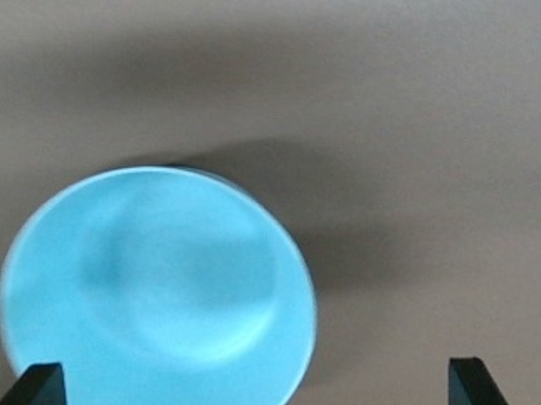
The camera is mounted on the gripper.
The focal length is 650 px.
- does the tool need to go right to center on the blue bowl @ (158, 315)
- No.
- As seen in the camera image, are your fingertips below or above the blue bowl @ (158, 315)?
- The fingertips appear below the blue bowl @ (158, 315) in the camera image.
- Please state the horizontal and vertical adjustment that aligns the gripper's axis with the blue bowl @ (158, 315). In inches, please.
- It's 2.1 inches left and 1.5 inches down in the gripper's frame.
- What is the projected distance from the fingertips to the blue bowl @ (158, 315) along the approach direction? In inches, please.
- Estimated 5.3 inches.
